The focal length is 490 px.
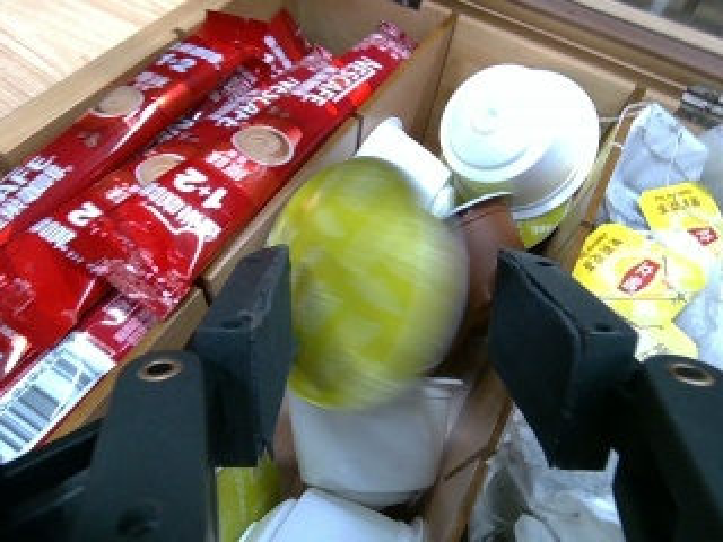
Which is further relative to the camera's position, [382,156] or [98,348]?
[382,156]

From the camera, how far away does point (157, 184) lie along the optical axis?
0.115 metres

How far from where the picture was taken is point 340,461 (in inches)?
4.72

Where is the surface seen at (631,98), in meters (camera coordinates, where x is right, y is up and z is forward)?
(0.091, 0.058, 0.167)

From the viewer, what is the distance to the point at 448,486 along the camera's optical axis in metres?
0.110

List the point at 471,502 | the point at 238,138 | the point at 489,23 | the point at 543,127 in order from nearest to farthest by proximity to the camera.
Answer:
the point at 471,502
the point at 238,138
the point at 543,127
the point at 489,23

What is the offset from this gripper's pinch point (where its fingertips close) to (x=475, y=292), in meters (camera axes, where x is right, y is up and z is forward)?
(0.025, 0.001, 0.023)

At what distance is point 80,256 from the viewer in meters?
0.105

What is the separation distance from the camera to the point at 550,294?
8.1 cm

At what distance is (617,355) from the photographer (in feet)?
0.233

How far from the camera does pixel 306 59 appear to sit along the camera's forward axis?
0.184 metres

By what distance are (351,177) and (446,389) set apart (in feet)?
0.193

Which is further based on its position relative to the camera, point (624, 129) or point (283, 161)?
point (624, 129)

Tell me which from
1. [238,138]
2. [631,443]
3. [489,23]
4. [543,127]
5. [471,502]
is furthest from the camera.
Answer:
[489,23]

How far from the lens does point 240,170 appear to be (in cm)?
12.2

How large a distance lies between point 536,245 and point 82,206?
14.6cm

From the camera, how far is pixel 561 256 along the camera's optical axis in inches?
5.43

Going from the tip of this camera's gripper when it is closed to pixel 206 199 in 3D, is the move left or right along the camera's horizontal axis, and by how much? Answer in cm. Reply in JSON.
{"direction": "left", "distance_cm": 4.3}

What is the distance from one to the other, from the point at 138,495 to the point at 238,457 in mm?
27

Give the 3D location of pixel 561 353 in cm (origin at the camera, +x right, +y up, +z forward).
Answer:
(3.0, -1.3, 7.5)

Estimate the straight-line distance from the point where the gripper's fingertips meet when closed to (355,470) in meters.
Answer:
0.044

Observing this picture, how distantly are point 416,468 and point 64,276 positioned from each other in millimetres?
93

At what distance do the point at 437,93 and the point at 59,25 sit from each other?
0.732 ft

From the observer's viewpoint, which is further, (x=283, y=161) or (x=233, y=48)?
(x=233, y=48)

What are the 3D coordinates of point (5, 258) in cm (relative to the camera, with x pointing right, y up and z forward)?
(-7.7, 0.3, 10.4)

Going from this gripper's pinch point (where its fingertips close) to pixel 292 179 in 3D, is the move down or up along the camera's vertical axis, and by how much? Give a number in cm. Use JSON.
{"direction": "up", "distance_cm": 3.1}

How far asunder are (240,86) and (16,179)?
0.236 ft
